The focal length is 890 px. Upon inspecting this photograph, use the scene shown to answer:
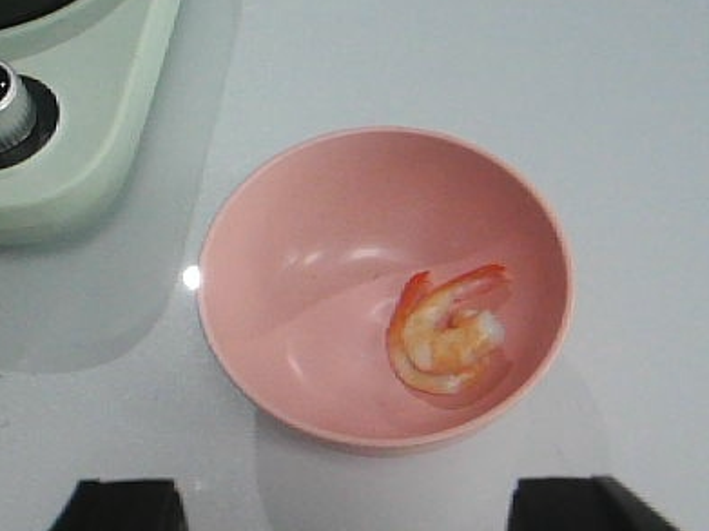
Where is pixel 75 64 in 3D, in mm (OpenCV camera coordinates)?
(-118, -85, 379)

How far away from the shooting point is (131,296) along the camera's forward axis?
0.386 meters

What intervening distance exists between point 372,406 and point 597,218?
13.9 centimetres

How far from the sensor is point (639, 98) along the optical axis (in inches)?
17.40

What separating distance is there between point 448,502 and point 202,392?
4.25 inches

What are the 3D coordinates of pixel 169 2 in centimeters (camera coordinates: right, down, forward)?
(-8.5, -12.0, 41.3)

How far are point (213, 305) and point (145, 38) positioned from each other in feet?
0.455

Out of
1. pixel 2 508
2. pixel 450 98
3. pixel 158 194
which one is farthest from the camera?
pixel 450 98

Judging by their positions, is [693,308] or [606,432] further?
[693,308]

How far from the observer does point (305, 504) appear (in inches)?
13.18

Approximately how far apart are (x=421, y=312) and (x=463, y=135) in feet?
0.368

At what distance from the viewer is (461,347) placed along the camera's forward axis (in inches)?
13.26

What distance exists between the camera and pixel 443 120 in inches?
17.23

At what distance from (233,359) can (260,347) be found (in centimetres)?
3.4

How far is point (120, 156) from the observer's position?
36.5 centimetres

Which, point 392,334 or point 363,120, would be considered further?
point 363,120

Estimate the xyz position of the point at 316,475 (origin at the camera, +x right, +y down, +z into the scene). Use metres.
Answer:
(-0.015, 0.081, 0.341)

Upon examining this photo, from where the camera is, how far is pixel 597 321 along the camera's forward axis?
37.4 centimetres

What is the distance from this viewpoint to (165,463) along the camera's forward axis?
0.345 meters

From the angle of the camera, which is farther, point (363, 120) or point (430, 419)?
point (363, 120)

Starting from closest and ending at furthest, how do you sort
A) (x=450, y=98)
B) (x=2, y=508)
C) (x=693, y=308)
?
(x=2, y=508), (x=693, y=308), (x=450, y=98)

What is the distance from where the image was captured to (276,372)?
33.9 centimetres

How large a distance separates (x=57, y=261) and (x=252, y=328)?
0.112 metres
